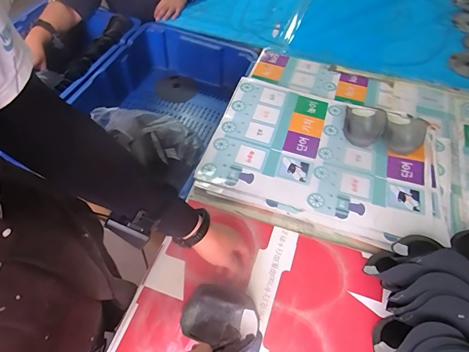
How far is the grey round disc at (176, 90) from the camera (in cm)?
119.0
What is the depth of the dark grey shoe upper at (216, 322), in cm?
58.2
